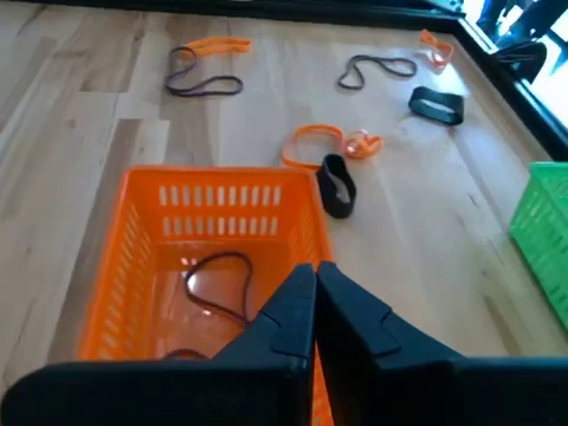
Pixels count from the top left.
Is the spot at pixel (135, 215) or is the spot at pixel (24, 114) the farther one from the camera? The spot at pixel (24, 114), by depth.
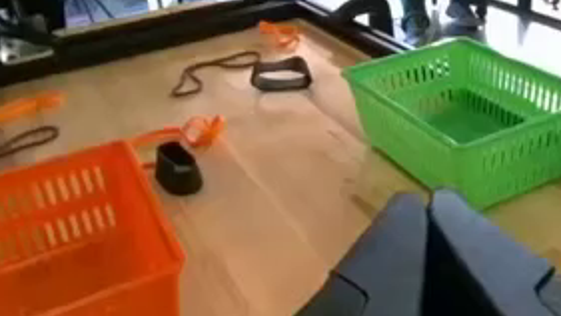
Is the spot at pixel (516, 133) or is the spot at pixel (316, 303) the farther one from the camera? The spot at pixel (516, 133), by depth.
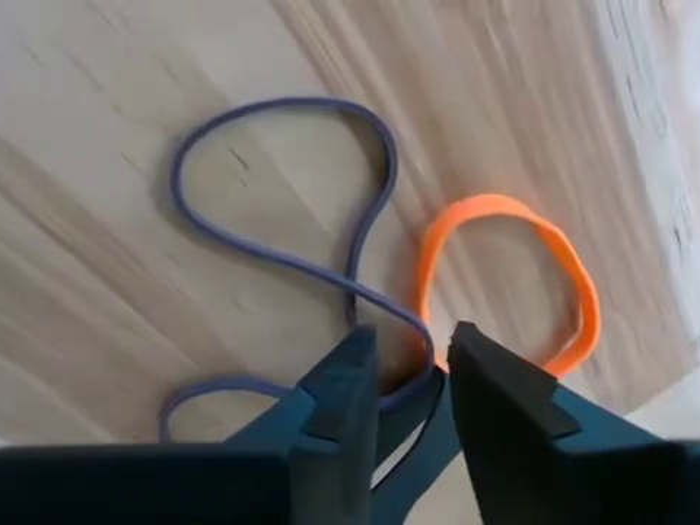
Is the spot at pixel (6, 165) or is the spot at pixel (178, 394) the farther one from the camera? The spot at pixel (178, 394), by depth.
